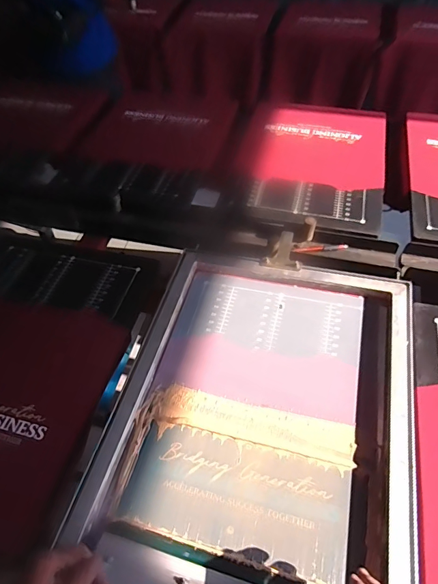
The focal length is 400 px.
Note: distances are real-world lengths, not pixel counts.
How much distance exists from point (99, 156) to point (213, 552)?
1017 mm

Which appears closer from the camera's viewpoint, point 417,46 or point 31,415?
point 31,415

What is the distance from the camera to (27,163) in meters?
1.148

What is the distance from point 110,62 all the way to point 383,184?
1.281 metres

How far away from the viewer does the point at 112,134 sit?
49.32 inches

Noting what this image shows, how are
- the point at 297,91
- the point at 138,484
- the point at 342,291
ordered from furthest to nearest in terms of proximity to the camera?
1. the point at 297,91
2. the point at 342,291
3. the point at 138,484

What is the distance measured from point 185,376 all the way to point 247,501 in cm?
23.4

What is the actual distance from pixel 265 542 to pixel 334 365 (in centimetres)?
31.5

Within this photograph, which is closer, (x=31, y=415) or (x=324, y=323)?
(x=31, y=415)

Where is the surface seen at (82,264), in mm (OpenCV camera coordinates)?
(-306, -57, 888)

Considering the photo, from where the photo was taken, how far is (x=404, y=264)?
87.5 cm

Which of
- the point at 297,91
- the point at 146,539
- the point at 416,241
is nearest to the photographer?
the point at 146,539

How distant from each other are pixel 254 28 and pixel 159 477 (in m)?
1.770

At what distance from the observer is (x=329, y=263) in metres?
0.884

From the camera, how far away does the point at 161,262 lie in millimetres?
906

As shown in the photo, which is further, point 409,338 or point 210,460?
point 409,338

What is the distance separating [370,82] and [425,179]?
79.3 centimetres

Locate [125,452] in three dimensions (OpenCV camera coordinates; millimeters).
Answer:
(-147, 255, 606)

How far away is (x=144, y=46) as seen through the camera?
175.2cm

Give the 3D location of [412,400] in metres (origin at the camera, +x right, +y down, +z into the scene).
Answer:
(0.310, 0.178, 0.648)

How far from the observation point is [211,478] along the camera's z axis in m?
0.584

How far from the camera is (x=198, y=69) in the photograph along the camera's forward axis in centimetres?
180.5

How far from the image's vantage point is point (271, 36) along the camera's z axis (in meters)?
1.697
